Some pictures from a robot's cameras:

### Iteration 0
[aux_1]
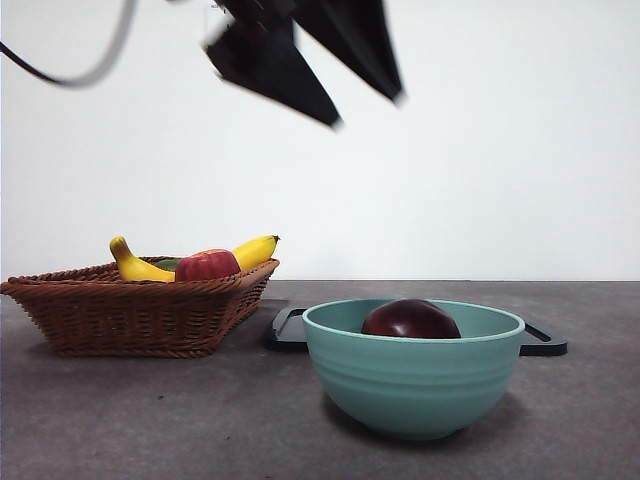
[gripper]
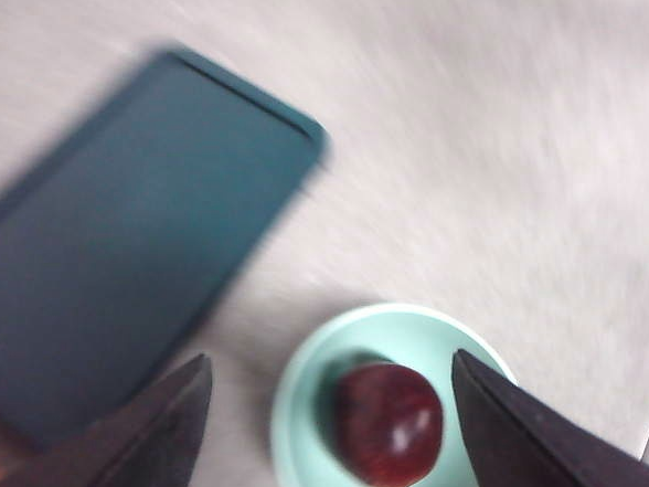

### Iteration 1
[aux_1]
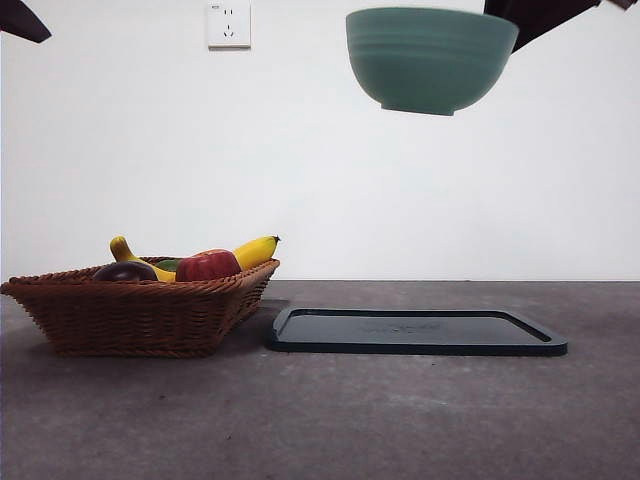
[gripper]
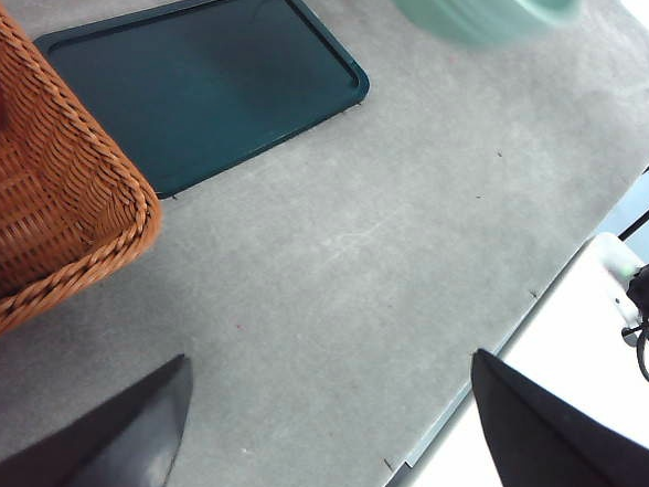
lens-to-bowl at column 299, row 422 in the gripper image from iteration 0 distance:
27.0 cm
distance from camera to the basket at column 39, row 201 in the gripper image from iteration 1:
33.5 cm
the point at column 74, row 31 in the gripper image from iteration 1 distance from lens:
41.0 cm
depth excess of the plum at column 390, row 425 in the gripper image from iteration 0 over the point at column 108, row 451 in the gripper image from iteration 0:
14.8 cm
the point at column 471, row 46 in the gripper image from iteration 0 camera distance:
41.6 cm
